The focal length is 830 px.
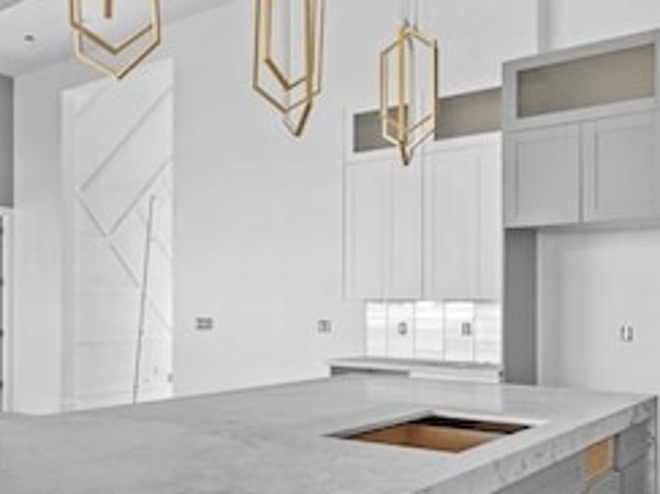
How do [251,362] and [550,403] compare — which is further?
[251,362]

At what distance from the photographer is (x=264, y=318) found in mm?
6602

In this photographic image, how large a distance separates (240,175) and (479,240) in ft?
6.91

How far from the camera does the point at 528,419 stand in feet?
9.09

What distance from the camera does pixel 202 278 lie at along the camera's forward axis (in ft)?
23.0

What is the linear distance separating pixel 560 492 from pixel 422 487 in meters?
0.94

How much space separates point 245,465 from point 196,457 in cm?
13

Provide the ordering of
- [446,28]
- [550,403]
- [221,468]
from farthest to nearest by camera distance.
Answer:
1. [446,28]
2. [550,403]
3. [221,468]

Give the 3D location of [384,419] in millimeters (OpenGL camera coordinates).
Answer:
(149, -535, -2651)

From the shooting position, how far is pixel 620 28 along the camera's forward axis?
557 centimetres

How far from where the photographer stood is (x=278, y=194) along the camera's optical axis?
6569 mm

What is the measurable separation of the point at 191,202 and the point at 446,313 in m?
2.45

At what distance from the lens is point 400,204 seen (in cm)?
593

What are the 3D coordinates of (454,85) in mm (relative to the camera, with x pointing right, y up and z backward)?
(751, 1044, -5845)

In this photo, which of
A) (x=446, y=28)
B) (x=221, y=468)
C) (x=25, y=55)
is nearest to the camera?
(x=221, y=468)

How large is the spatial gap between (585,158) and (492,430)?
2.55m

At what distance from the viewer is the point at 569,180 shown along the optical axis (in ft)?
16.6

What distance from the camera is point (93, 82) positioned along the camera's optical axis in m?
7.99

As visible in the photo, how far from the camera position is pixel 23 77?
8575mm

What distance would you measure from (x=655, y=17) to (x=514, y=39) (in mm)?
751

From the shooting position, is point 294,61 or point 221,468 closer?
point 221,468

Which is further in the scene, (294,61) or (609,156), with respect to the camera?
(294,61)

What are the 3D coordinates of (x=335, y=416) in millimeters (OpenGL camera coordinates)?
(2, -525, -2610)
